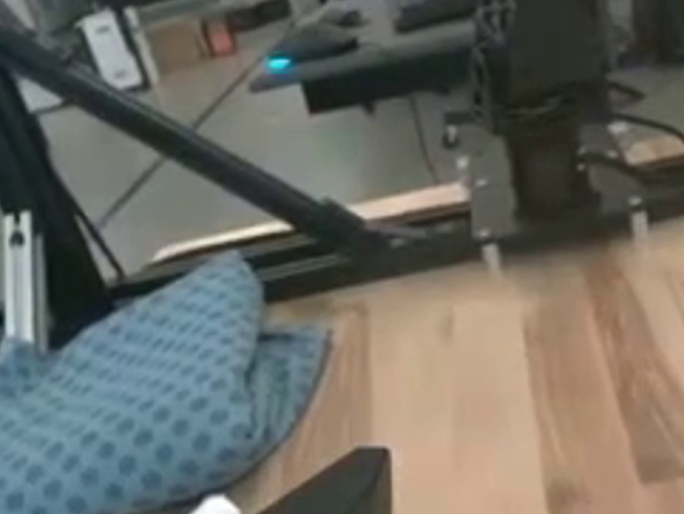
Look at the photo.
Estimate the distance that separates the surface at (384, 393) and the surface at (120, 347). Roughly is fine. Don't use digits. seventeen centimetres
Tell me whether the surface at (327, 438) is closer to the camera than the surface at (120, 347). yes
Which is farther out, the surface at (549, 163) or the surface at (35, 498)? the surface at (549, 163)
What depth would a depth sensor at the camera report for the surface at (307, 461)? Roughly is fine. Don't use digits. forty-nine centimetres
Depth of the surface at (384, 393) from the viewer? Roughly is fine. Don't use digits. fifty-four centimetres
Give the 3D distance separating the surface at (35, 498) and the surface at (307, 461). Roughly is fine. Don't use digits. fourteen centimetres
